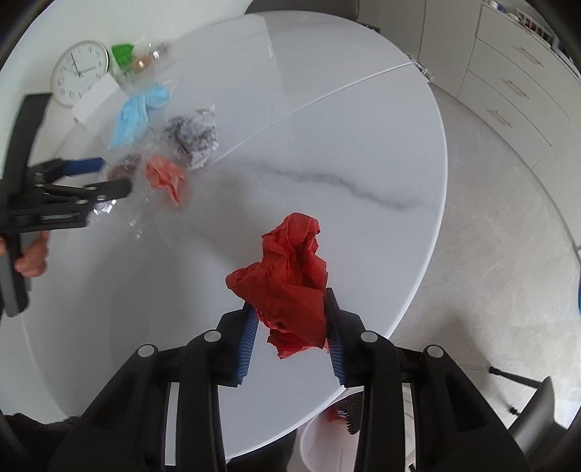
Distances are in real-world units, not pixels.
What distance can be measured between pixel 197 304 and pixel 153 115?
320mm

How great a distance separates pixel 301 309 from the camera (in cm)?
9.2

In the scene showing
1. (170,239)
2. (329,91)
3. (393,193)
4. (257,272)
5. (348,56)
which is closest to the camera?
(257,272)

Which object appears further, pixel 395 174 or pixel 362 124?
pixel 362 124

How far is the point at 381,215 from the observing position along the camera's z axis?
16.5 cm

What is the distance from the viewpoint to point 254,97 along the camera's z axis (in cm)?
24.4

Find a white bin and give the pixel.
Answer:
(320,443)

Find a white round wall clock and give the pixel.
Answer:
(80,73)

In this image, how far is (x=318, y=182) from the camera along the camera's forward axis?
0.184 metres

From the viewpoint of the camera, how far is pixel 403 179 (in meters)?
0.172

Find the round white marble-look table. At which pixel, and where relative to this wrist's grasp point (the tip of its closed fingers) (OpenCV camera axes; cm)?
(363,153), offset (6.6, -11.6, 5.8)

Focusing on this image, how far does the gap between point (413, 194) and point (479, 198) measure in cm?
116.3

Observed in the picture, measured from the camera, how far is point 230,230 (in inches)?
7.15

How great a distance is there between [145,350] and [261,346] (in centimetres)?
9.9

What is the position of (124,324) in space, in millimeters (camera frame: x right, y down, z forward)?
(-169, 87, 169)

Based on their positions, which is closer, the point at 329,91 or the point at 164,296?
the point at 164,296

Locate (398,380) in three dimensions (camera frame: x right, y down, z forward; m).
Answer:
(0.032, 0.042, 0.050)

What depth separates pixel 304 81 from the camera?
242mm

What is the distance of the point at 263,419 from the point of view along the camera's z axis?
0.126 m

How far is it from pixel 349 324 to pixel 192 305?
134 millimetres

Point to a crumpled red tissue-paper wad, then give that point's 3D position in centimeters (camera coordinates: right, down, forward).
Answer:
[291, 287], at (0.0, 2.1, 9.7)
